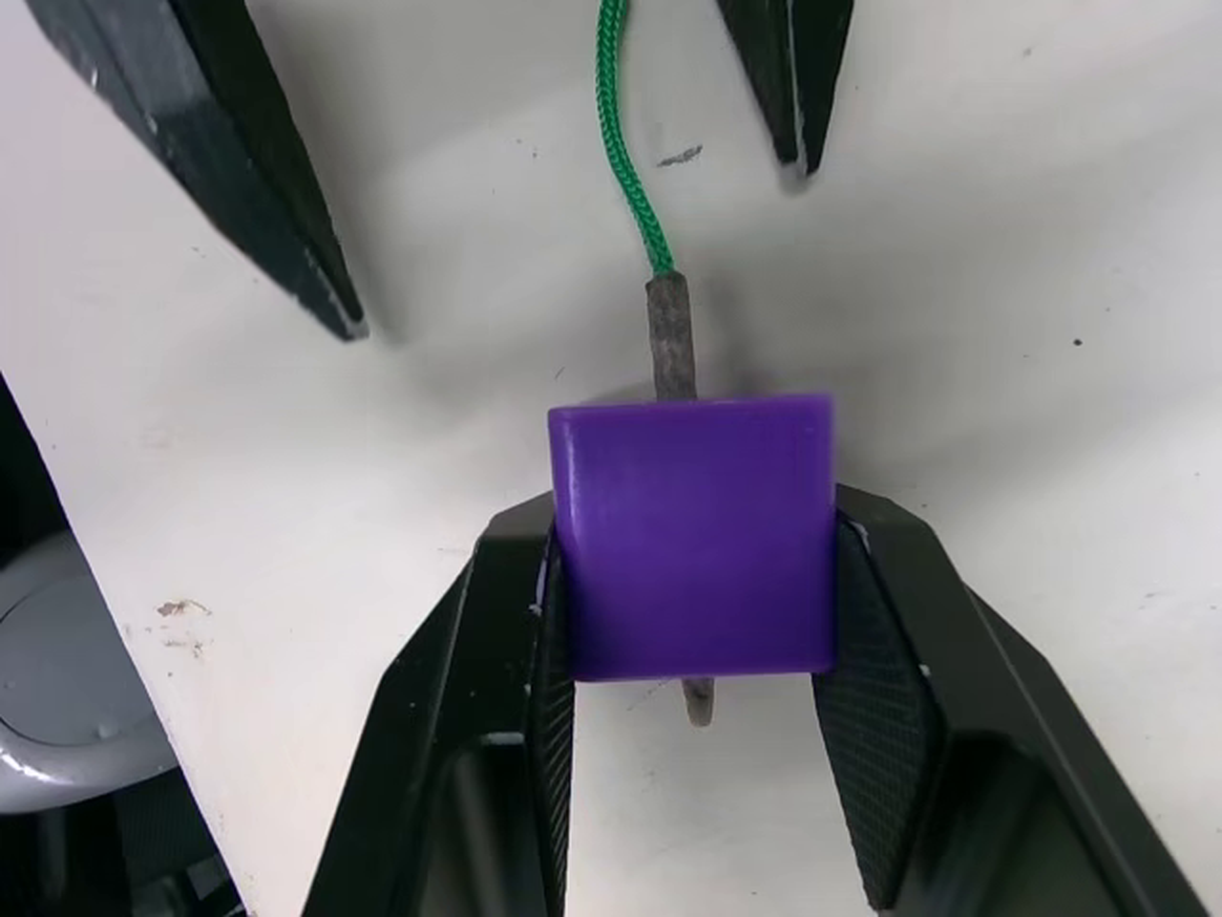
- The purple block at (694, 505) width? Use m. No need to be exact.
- ~0.03 m
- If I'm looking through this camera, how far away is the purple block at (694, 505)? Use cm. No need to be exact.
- ~8 cm
